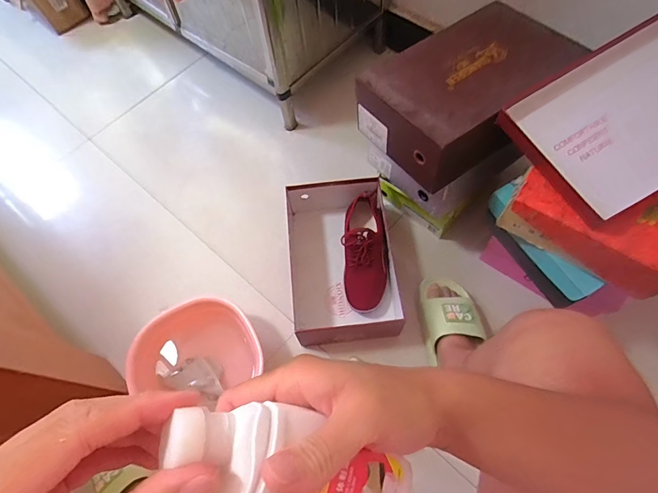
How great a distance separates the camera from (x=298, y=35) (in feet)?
3.011

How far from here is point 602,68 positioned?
0.638 meters

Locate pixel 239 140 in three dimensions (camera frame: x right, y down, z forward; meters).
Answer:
(-0.249, -0.293, 1.100)

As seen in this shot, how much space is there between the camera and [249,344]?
2.538 ft

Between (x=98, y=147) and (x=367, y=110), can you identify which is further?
(x=98, y=147)

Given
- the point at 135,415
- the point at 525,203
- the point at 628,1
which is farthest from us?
the point at 628,1

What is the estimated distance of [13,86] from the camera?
122.5cm

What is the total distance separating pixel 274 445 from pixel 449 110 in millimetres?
563

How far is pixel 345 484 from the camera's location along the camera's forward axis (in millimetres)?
188

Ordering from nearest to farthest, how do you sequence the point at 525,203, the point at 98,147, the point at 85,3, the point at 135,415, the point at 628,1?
1. the point at 135,415
2. the point at 525,203
3. the point at 628,1
4. the point at 98,147
5. the point at 85,3

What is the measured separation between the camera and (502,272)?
33.92 inches

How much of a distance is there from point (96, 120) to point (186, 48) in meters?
0.377

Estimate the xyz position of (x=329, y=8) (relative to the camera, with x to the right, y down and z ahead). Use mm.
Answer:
(1, -565, 945)

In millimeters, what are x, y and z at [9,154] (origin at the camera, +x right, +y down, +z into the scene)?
(-878, -251, 1090)

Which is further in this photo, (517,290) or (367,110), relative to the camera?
(517,290)

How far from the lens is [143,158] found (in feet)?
3.505

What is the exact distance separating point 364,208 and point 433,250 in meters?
0.191

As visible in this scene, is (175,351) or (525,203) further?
(175,351)

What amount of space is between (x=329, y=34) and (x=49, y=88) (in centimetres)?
89.1

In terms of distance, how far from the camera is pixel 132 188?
1009mm

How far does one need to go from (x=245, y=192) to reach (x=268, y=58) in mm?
320

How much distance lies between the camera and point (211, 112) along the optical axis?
1.186 meters

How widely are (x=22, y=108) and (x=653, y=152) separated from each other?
1.571m
